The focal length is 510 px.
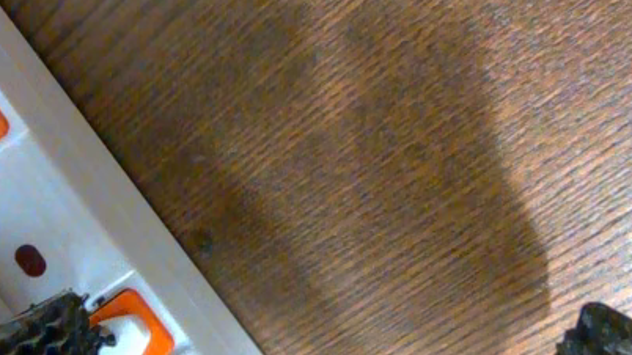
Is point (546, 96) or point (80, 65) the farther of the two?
point (80, 65)

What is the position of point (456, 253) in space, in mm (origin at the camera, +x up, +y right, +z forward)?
(-17, 31, 112)

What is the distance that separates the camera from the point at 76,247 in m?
0.105

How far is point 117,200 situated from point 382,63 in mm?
64

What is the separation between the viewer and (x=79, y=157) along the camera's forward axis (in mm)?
110

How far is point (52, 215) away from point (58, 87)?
0.108ft

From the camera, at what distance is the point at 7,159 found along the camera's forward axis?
0.103 metres

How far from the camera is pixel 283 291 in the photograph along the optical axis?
0.407 feet

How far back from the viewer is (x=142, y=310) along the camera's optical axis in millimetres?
106

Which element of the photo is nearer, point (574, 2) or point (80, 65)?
point (574, 2)

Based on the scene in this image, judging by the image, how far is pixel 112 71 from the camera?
12.0 cm

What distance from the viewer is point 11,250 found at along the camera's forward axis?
10.4 centimetres

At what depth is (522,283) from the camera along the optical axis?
11.0cm

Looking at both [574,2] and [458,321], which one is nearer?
[574,2]

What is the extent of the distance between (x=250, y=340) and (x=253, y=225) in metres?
0.028

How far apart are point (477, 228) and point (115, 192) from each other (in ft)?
0.259

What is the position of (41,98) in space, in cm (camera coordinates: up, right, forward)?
(1.7, -6.0, 11.1)

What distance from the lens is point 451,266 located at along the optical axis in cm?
11.3

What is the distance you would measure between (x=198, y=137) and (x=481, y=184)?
0.064 metres

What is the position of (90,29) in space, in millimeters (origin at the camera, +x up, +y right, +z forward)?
(35, -53, 119)
